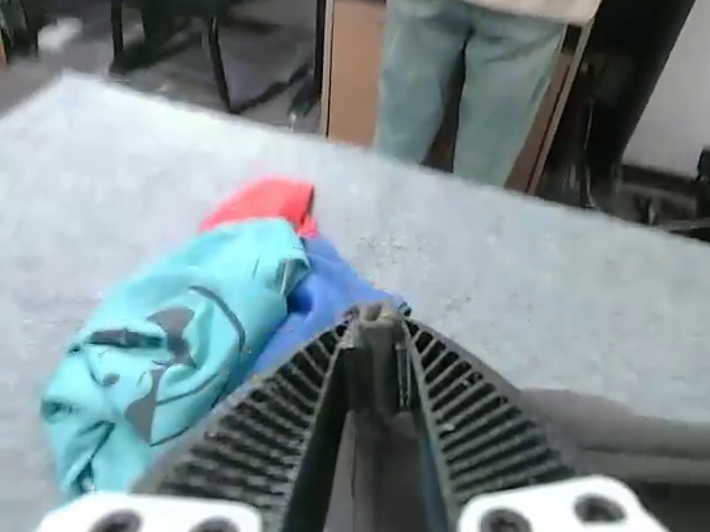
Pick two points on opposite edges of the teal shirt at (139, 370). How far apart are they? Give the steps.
Physical size: about 19.5 cm
Edges: (52, 452), (292, 229)
Apparent size = sqrt((292 - 52)^2 + (452 - 229)^2) = 328 px
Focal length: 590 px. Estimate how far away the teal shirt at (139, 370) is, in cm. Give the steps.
Depth = focal length * physical size / apparent size = 590 * 19.5 / 328 = 35.1 cm
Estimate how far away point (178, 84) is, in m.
2.13
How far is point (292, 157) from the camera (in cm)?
58.6
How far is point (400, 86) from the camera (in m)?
1.14
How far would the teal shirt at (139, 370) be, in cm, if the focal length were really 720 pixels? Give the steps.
Depth = focal length * physical size / apparent size = 720 * 19.5 / 328 = 42.8 cm
